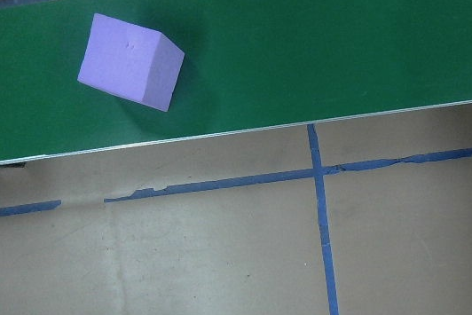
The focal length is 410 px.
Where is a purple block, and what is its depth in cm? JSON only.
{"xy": [130, 60], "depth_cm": 35.2}
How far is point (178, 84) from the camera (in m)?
0.40
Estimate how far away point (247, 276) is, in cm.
48.6
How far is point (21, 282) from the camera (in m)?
0.49
